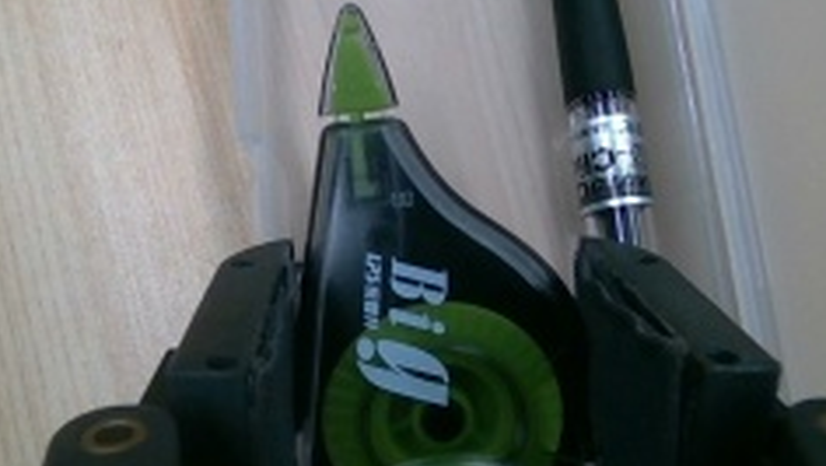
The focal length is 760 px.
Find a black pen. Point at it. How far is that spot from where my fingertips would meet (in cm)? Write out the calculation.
Where the fingertips would meet: pixel (433, 289), depth ≈ 11.2 cm
Black pen: pixel (614, 187), depth ≈ 12.3 cm
Ahead = object depth − fingertip depth = 12.3 − 11.2 = 1.1 cm
Right of the fingertips ≈ 3.0 cm
Down from the fingertips ≈ -1.6 cm
Straight-line distance = √(ahead² + right² + down²) = √(1.1² + 3.0² + (-1.6)²) = 3.6 cm
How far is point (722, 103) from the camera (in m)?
0.14
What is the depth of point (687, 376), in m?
0.07
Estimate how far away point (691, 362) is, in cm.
6.8
